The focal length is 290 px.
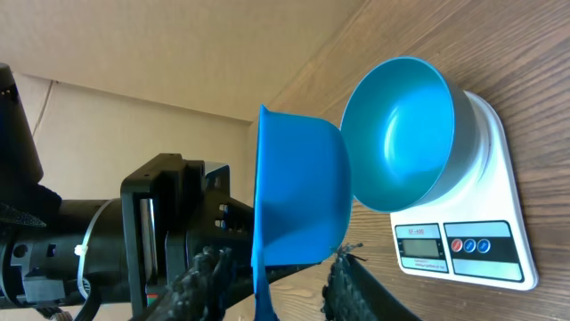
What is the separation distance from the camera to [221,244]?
0.454ft

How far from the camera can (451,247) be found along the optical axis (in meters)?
0.318

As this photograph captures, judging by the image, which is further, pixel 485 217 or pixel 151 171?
pixel 485 217

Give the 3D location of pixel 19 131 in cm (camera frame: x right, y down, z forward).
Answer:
(-12.3, -1.3, 13.4)

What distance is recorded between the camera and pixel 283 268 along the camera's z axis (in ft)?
0.502

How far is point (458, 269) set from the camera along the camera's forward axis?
0.311 meters

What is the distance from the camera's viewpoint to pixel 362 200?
33.9 cm

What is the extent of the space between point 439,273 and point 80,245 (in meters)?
0.350

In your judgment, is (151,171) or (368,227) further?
(368,227)

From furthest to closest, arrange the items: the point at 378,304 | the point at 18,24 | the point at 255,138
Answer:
the point at 255,138 → the point at 18,24 → the point at 378,304

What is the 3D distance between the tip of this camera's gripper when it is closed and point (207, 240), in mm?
55

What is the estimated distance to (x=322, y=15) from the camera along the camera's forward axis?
0.580m

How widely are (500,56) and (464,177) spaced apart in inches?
5.57

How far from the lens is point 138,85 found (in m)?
0.792

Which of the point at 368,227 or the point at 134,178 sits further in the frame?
the point at 368,227

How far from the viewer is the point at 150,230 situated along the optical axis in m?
0.132

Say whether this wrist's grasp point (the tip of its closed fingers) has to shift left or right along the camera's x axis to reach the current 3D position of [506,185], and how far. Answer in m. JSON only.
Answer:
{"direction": "right", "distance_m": 0.214}

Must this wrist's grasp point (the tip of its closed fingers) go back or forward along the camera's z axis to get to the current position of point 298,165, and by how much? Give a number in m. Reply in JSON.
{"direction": "forward", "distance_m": 0.025}

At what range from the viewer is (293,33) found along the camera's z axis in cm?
62.4

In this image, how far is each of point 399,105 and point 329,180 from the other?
0.288 metres

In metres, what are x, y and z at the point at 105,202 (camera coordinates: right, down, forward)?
(-0.096, 0.024, 0.156)

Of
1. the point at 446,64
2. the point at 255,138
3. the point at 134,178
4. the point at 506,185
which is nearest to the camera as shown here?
the point at 134,178

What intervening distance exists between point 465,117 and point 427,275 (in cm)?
19.9

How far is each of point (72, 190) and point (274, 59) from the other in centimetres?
63.4

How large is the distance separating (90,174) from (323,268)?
67.4 cm

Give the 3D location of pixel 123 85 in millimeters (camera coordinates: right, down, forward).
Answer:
(-437, -202, 791)

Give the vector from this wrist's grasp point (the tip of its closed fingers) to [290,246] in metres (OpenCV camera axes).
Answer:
(0.004, 0.003, 0.028)
